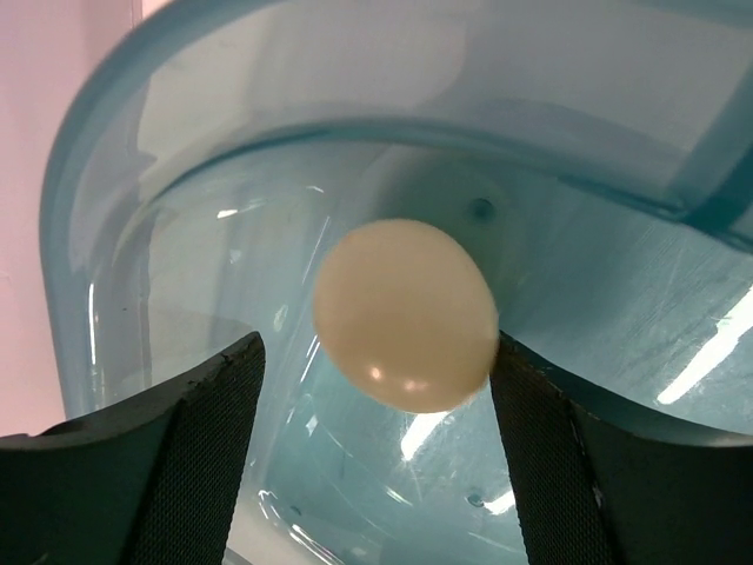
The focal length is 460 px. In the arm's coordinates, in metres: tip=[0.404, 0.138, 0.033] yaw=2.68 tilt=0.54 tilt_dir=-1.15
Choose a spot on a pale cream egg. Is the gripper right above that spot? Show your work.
Pale cream egg: at (402, 313)
Where the gripper would land: (368, 335)
Offset right in the picture: about 0.016 m
Offset up in the picture: about 0.020 m
Picture right, in the arm's axes = (cos(yaw), sin(yaw)) = (cos(2.68), sin(2.68)) = (-0.895, 0.445)
Picture up, in the arm's axes = (-sin(yaw), cos(yaw)) = (-0.445, -0.895)
Move = offset right * picture right + offset up * picture up = 0.016 * (-0.895, 0.445) + 0.020 * (-0.445, -0.895) = (-0.023, -0.011) m
Target = tip + move = (0.404, 0.138) + (-0.023, -0.011) = (0.381, 0.127) m
Length of the move = sqrt((-0.023)^2 + (-0.011)^2) = 0.025 m
Lined up (within 0.02 m)? 0.025 >= 0.02, so no
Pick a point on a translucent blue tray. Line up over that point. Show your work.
Translucent blue tray: at (612, 296)
Where the gripper would land: (368, 335)
Offset right in the picture: about 0.068 m
Offset up in the picture: about 0.023 m
Picture right, in the arm's axes = (cos(yaw), sin(yaw)) = (cos(2.68), sin(2.68)) = (-0.895, 0.445)
Picture up, in the arm's axes = (-sin(yaw), cos(yaw)) = (-0.445, -0.895)
Move = offset right * picture right + offset up * picture up = 0.068 * (-0.895, 0.445) + 0.023 * (-0.445, -0.895) = (-0.071, 0.010) m
Target = tip + move = (0.404, 0.138) + (-0.071, 0.010) = (0.333, 0.148) m
Length of the move = sqrt((-0.071)^2 + 0.010^2) = 0.072 m
Lined up already (within 0.02 m)? 0.072 >= 0.02, so no
